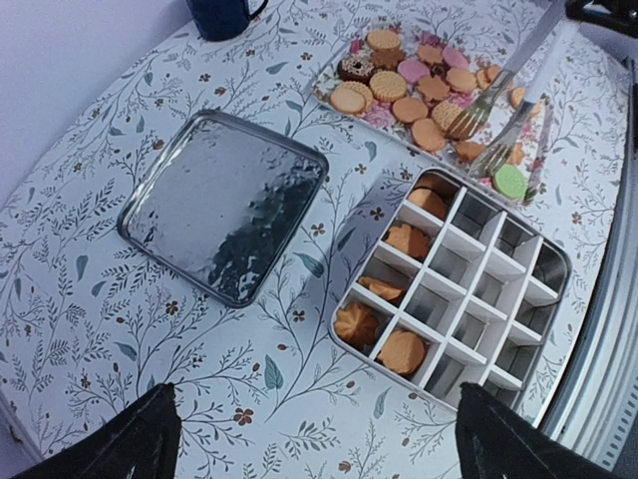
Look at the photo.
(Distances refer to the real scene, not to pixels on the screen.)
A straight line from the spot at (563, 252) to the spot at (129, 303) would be 43.8 centimetres long.
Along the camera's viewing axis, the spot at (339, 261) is 32.7 centimetres out.
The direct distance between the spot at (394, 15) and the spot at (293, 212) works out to 37.8 centimetres.
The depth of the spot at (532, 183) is 33.9 centimetres.
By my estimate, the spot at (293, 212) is 34.2 centimetres from the camera.
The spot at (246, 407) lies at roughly 28.1 centimetres from the camera.
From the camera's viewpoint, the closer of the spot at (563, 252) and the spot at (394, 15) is the spot at (563, 252).
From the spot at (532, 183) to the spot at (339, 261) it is 24.7 centimetres.
